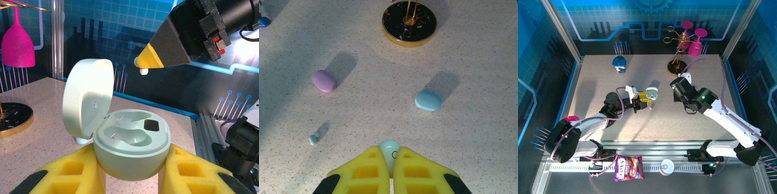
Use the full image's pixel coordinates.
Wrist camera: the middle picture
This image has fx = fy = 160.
the shut lilac case located at (324, 81) max extent: 6 centimetres.
Euclidean the shut lilac case located at (324, 81)–the pale greenish-white earbud located at (390, 151): 32 centimetres.
width across the shut lilac case located at (324, 81): 4 centimetres.
range to the shut lilac case located at (324, 81): 36 centimetres.
the shut pale blue case located at (428, 100) depth value: 35 centimetres.
